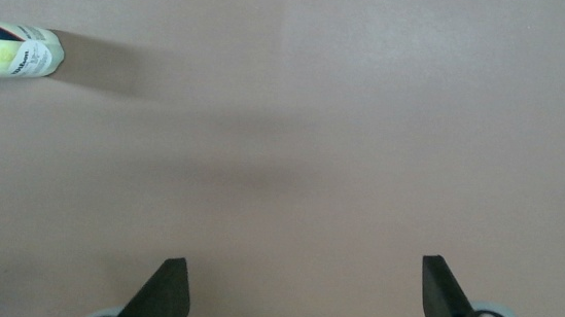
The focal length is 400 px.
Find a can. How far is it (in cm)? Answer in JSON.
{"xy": [27, 54], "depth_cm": 51.0}
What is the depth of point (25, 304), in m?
0.645
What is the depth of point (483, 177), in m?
0.626
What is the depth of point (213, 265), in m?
0.640
